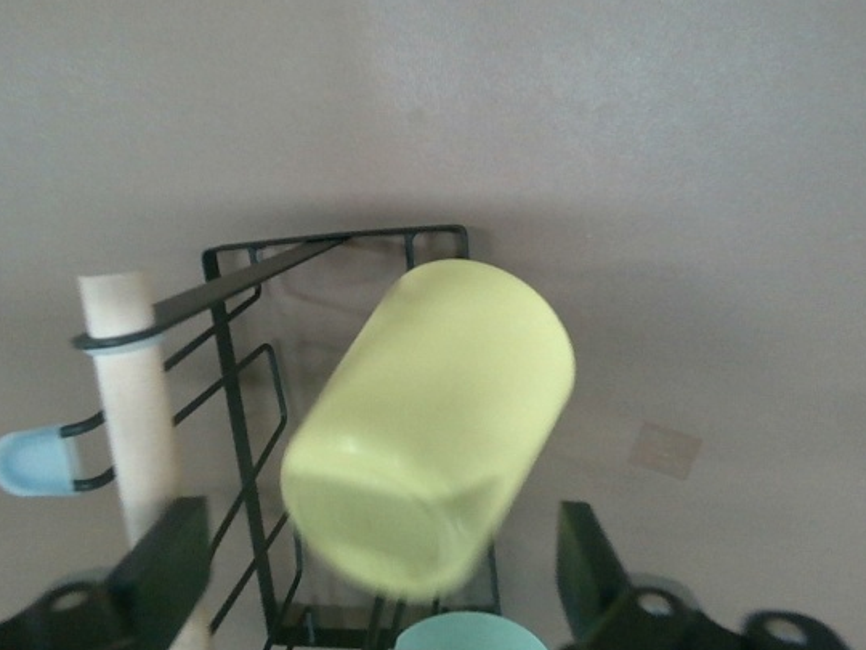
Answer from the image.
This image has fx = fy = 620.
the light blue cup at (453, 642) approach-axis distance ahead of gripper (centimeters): 13.0
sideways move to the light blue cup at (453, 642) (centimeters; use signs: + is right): 2.3
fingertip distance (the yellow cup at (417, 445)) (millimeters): 24
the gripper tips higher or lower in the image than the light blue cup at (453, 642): higher
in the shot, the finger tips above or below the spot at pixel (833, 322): below
